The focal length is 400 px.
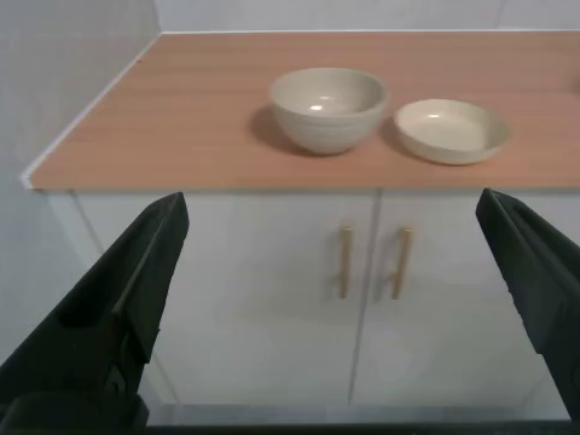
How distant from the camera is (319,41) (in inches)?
32.46

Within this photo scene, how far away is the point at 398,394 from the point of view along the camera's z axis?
829 millimetres

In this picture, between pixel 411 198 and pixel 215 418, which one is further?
pixel 215 418

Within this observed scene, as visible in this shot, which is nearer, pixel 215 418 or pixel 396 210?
pixel 396 210

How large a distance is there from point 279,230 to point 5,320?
0.340m

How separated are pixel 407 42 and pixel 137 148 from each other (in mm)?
594

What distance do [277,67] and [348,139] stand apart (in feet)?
1.121

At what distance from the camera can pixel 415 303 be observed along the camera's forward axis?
2.000 feet

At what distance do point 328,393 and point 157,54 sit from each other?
0.784m

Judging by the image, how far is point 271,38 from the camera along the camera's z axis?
85.3 centimetres

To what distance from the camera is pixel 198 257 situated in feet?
1.866

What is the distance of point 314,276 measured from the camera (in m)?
0.578

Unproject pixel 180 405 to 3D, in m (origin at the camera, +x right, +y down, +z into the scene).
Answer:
(-0.256, 0.443, 0.925)

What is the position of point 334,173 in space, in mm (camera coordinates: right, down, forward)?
(53, -52, 466)

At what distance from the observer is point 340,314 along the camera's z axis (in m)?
0.641

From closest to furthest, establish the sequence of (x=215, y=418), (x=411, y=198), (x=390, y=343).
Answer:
(x=411, y=198) < (x=390, y=343) < (x=215, y=418)

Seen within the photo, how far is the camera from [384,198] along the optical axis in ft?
1.556

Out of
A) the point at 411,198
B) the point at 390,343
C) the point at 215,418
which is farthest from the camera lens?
the point at 215,418

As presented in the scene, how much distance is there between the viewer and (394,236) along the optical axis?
517 mm

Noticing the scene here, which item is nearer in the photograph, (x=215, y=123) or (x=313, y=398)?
(x=215, y=123)

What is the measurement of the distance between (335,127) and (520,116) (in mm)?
337

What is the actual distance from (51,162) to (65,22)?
8.19 inches

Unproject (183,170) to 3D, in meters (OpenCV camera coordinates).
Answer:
(-0.130, -0.057, 0.486)
